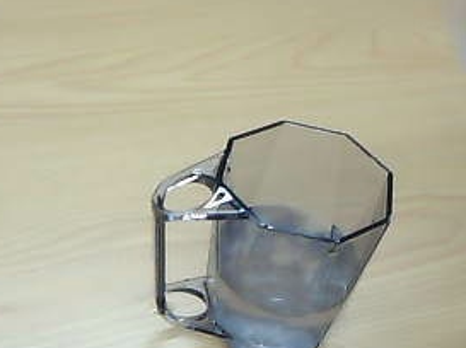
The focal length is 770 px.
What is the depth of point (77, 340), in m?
0.393
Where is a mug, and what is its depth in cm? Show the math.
Pixel: (299, 203)
Edges: (203, 332), (315, 127)
Span in pixels = sqrt((315 - 203)^2 + (332 - 127)^2) = 234 px
Real span: about 11.8 cm
Depth = focal length * real span / span in pixels = 770 * 11.8 / 234 = 38.8 cm
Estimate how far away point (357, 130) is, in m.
0.553
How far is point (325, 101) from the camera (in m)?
0.571
